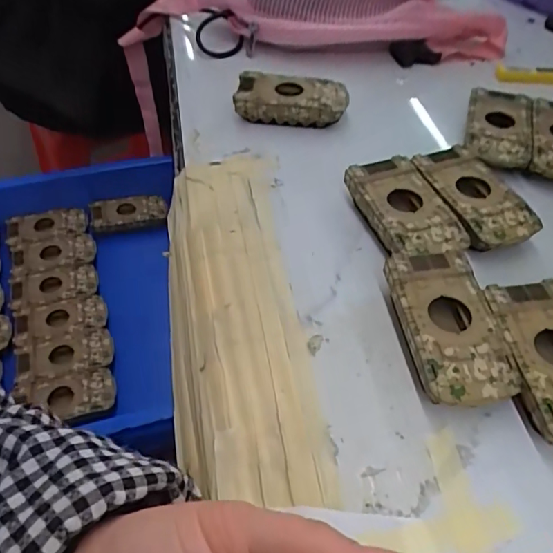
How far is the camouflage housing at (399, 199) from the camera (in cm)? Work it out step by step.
Edge pixels: (346, 170), (469, 246)
True size ≈ 10.1 cm
Size in the image = sqrt((469 - 346)^2 + (246 - 170)^2) = 145 px
Focal length ≈ 510 px
Distance from the camera = focal length * true size / size in the image = 510 * 10.1 / 145 = 35.5 cm
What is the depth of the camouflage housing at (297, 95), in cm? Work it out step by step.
Edge pixels: (233, 94), (347, 107)
True size ≈ 9.9 cm
Size in the image = sqrt((347 - 233)^2 + (107 - 94)^2) = 115 px
Distance from the camera = focal length * true size / size in the image = 510 * 9.9 / 115 = 43.9 cm
